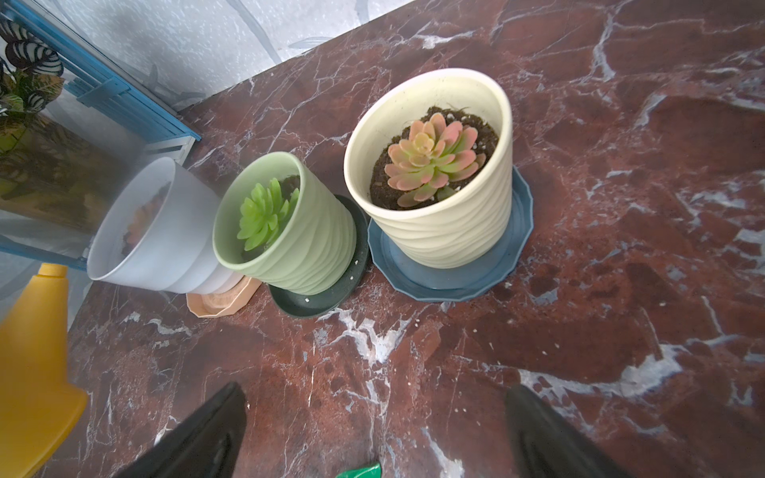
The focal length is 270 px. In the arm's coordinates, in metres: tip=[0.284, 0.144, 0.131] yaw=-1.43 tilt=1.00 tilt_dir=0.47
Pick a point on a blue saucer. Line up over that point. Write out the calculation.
Blue saucer: at (428, 284)
Spot straight below the gripper: (453, 389)
Offset right in the image ≈ -0.011 m
Offset up in the image ≈ 0.073 m
Image right, in the arm's axes = (cos(yaw), sin(yaw)) = (cos(-1.43), sin(-1.43)) = (0.140, -0.990)
Image up, in the arm's axes = (-sin(yaw), cos(yaw)) = (0.990, 0.140)
Move = offset right × image right + offset up × image up = -0.011 × (0.140, -0.990) + 0.073 × (0.990, 0.140) = (0.071, 0.021) m
Goal = tip + move = (0.284, 0.144) + (0.071, 0.021) = (0.355, 0.165) m
Distance to move = √(0.071² + 0.021²) = 0.074 m
Lined up already (within 0.02 m)? 0.074 ≥ 0.02, so no
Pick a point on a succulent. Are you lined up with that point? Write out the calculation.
Succulent: at (434, 160)
Spot straight below the gripper: (453, 389)
Offset right in the image ≈ 0.021 m, ignoring height (the point only appears left of the landing spot because of the viewpoint)
Offset up in the image ≈ 0.122 m
Image right, in the arm's axes = (cos(yaw), sin(yaw)) = (cos(-1.43), sin(-1.43)) = (0.140, -0.990)
Image up, in the arm's axes = (-sin(yaw), cos(yaw)) = (0.990, 0.140)
Move = offset right × image right + offset up × image up = 0.021 × (0.140, -0.990) + 0.122 × (0.990, 0.140) = (0.124, -0.004) m
Goal = tip + move = (0.284, 0.144) + (0.124, -0.004) = (0.408, 0.140) m
Distance to move = √(0.124² + (-0.004)²) = 0.124 m
Lined up (within 0.02 m)? 0.124 ≥ 0.02, so no
